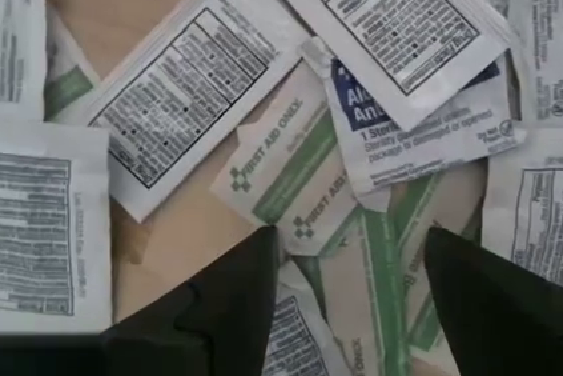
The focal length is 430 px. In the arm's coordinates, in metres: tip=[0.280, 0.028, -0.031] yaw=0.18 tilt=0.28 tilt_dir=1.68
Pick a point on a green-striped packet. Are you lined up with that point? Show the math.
Green-striped packet: at (360, 258)
Where the gripper would land: (354, 243)
Offset right in the picture ≈ -0.001 m
Offset up in the picture ≈ 0.001 m
Picture right, in the arm's axes = (cos(yaw), sin(yaw)) = (cos(0.18), sin(0.18)) = (0.984, 0.179)
Picture up, in the arm's axes = (-sin(yaw), cos(yaw)) = (-0.179, 0.984)
Move = offset right × picture right + offset up × picture up = -0.001 × (0.984, 0.179) + 0.001 × (-0.179, 0.984) = (-0.001, 0.001) m
New position = tip + move = (0.280, 0.028) + (-0.001, 0.001) = (0.279, 0.029) m
Distance to move = √((-0.001)² + 0.001²) = 0.001 m
Lined up (within 0.02 m)? 0.001 < 0.02, so yes
